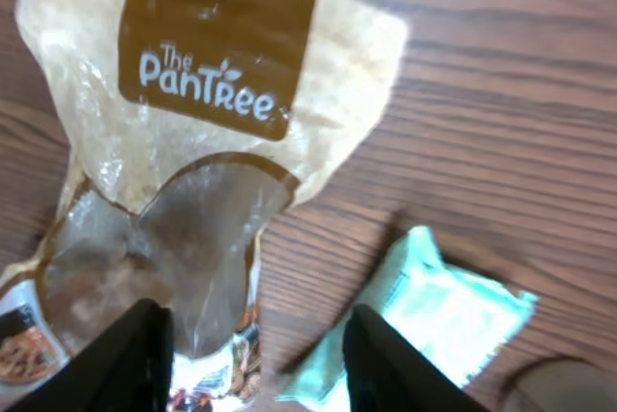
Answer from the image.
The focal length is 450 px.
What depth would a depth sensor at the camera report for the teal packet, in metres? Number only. 0.211
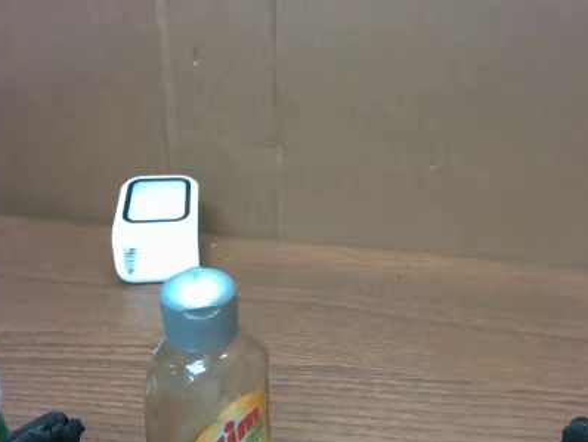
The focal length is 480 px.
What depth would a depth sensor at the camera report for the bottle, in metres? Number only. 0.198
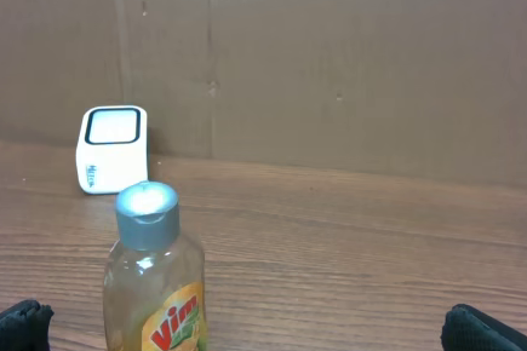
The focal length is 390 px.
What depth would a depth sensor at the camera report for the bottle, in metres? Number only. 0.198
